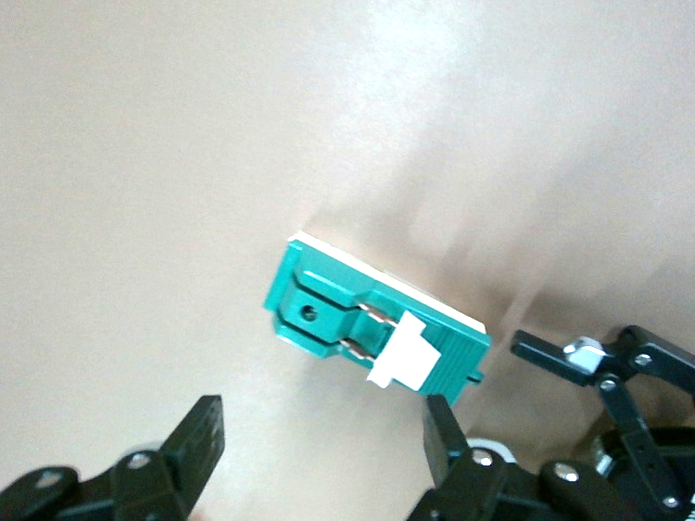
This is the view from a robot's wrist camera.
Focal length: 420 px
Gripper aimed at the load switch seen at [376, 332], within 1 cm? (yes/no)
no

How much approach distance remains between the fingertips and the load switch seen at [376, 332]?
around 5.5 cm

